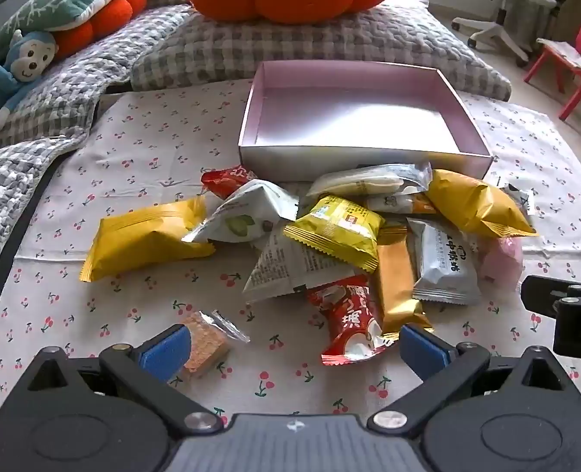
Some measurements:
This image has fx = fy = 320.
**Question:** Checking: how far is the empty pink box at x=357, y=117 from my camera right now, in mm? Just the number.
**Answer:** 378

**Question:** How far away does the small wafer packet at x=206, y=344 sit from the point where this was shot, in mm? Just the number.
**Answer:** 211

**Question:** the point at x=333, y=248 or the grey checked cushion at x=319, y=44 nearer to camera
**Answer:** point at x=333, y=248

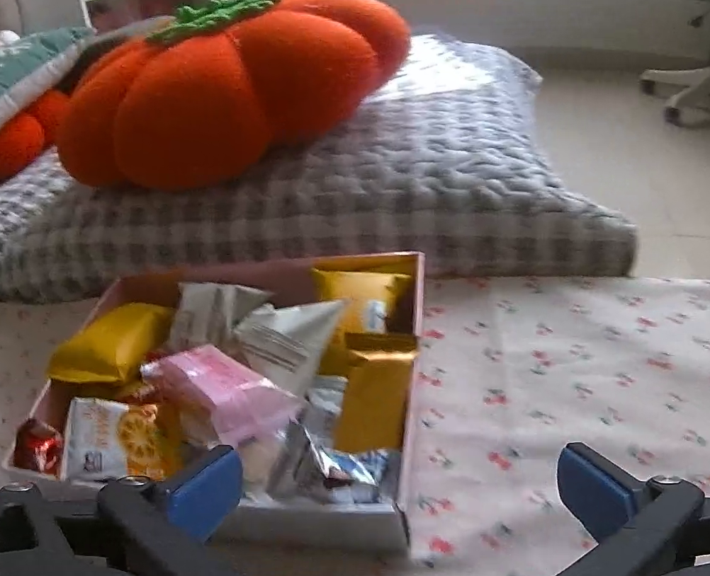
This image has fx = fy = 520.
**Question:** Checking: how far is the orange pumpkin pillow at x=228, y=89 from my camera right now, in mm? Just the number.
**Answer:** 386

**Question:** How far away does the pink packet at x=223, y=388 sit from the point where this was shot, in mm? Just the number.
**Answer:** 260

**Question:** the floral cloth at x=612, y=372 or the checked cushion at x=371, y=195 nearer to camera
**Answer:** floral cloth

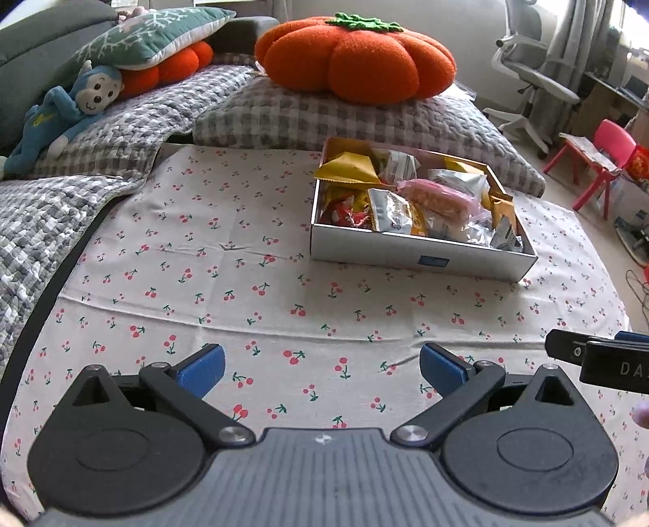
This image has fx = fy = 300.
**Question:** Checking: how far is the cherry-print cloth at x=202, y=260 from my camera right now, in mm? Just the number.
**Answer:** 302

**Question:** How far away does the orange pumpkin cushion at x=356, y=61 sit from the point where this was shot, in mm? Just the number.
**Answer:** 352

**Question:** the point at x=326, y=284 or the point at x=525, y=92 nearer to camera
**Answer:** point at x=326, y=284

